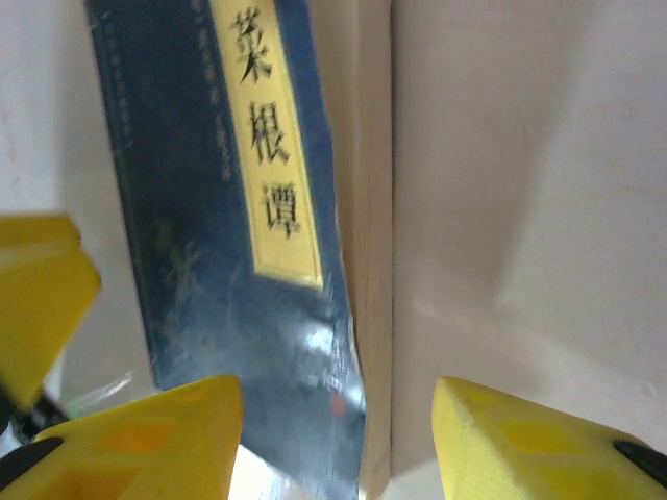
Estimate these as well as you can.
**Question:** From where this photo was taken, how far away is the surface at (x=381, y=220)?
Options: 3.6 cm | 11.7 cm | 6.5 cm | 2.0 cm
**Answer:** 11.7 cm

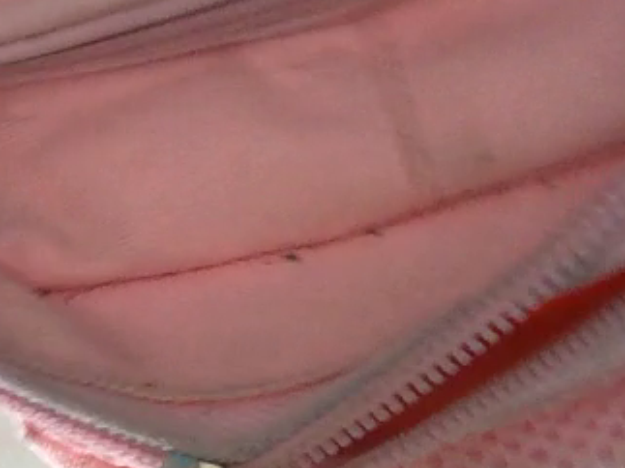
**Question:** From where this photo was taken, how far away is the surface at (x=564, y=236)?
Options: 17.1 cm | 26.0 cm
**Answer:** 17.1 cm

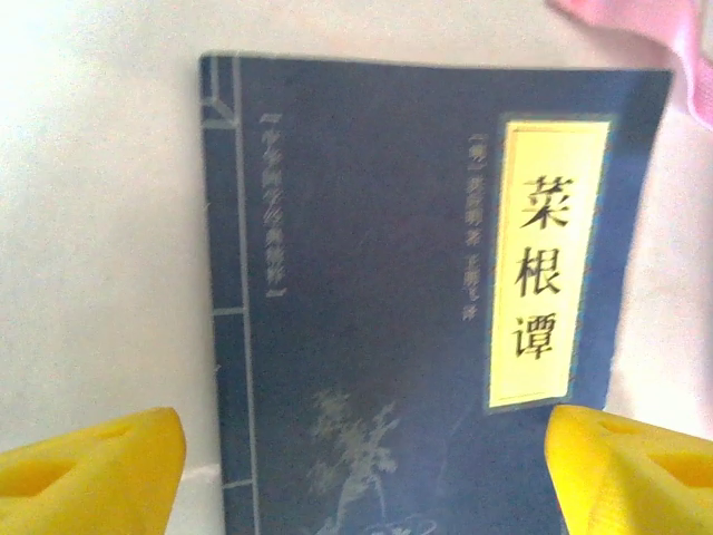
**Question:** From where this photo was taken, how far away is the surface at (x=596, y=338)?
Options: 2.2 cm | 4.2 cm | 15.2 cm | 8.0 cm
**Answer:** 15.2 cm

